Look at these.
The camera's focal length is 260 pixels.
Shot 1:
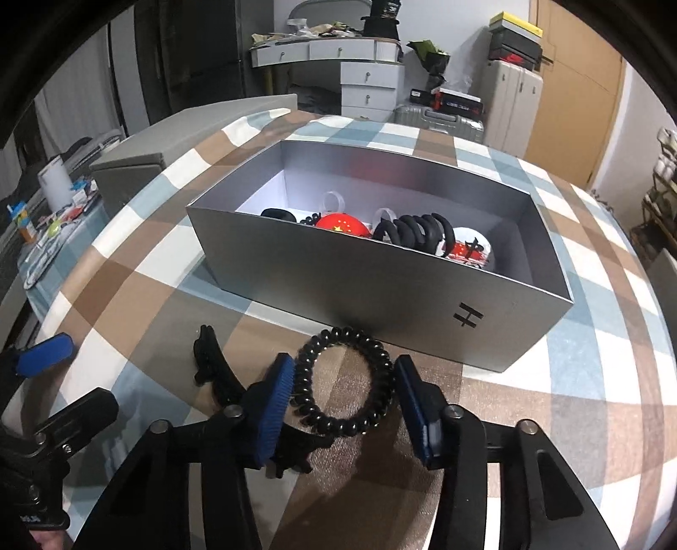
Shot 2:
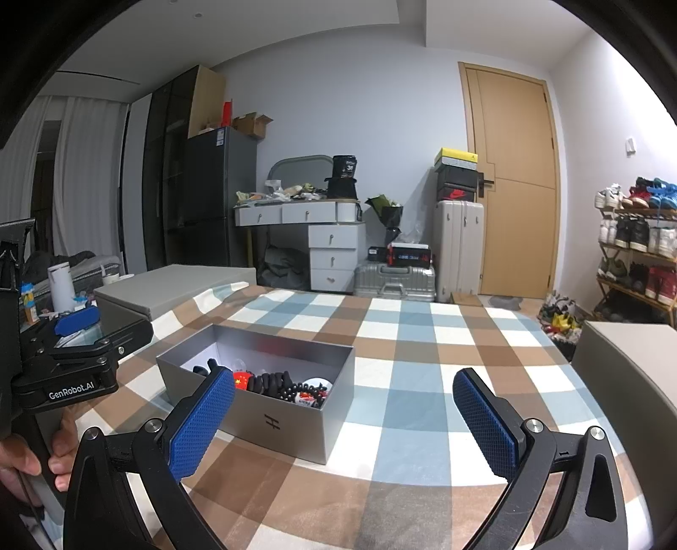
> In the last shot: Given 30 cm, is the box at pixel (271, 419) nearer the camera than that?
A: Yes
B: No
A
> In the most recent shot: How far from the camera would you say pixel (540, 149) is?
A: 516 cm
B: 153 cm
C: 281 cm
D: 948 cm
B
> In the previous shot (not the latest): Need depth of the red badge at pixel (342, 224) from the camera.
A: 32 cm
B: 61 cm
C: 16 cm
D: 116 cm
C
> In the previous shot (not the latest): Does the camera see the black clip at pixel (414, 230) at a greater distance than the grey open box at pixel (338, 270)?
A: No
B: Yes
B
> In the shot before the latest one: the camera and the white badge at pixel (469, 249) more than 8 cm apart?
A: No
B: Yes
B
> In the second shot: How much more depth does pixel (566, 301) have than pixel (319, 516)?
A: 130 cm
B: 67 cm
A
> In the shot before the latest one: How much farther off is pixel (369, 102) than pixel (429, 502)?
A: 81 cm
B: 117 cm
B
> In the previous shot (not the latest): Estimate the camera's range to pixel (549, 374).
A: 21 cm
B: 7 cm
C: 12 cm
C
